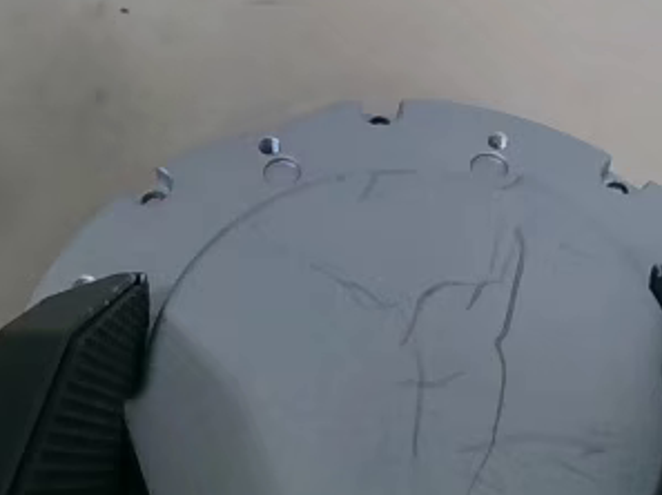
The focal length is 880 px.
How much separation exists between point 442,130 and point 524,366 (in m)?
0.035

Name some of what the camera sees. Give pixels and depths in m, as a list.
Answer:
- round silvery lid (409, 404): 0.089 m

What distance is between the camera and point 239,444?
0.282 ft

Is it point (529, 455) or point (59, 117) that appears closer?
point (529, 455)

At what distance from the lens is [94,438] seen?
0.078 metres

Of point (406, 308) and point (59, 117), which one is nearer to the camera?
point (406, 308)

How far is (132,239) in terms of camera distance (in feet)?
0.342

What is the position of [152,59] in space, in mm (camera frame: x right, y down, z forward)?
(-34, -36, 167)

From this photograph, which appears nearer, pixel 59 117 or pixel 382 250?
pixel 382 250

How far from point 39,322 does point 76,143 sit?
0.275 feet

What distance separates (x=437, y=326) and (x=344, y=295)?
0.011 m

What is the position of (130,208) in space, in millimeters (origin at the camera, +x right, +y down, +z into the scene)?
(-25, -5, 108)

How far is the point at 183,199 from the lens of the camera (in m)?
0.108

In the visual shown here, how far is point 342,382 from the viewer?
0.296 ft

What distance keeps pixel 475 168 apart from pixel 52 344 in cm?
5.6

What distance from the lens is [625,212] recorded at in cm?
10.7

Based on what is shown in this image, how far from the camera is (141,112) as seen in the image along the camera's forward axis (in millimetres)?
161

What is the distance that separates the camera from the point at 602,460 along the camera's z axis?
0.086 metres
